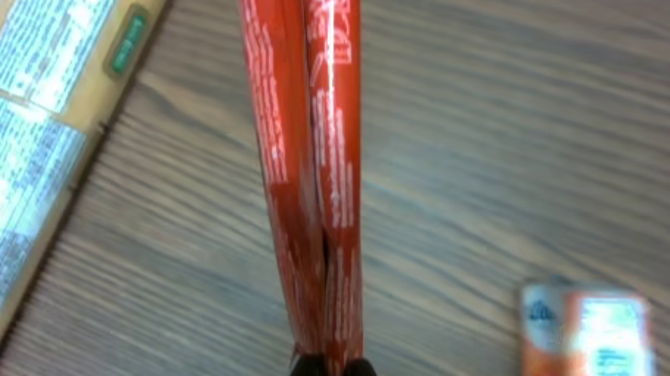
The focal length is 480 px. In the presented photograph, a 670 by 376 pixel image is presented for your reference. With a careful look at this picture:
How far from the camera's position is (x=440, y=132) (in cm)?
22.5

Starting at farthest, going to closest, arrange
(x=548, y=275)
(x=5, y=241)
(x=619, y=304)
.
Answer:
(x=548, y=275) → (x=5, y=241) → (x=619, y=304)

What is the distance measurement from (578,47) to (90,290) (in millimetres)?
256

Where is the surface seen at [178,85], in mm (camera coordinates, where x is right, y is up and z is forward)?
(-73, 48, 226)

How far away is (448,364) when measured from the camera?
0.21 m

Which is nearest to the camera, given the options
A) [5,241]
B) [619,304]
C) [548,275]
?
[619,304]

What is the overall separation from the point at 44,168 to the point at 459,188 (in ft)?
0.58

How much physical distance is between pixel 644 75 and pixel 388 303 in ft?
0.55

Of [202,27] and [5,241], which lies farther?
[202,27]

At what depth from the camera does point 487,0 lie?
237mm

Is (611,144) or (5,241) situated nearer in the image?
(5,241)

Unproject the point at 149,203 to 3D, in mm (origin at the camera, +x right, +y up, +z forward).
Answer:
(-84, -7, 217)

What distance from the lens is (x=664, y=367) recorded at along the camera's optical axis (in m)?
0.21

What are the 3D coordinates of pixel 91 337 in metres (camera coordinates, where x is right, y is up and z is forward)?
(-0.107, -0.066, 0.207)

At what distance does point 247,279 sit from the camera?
213 mm

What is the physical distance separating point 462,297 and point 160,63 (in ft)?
0.58

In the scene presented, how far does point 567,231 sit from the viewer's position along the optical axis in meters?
0.22

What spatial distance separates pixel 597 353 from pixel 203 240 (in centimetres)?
16.3

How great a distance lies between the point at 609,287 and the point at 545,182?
56 mm

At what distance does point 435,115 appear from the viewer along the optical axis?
0.744 ft

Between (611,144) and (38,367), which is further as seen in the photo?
(611,144)

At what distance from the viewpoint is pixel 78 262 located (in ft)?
0.70

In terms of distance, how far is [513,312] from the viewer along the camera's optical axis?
8.37 inches
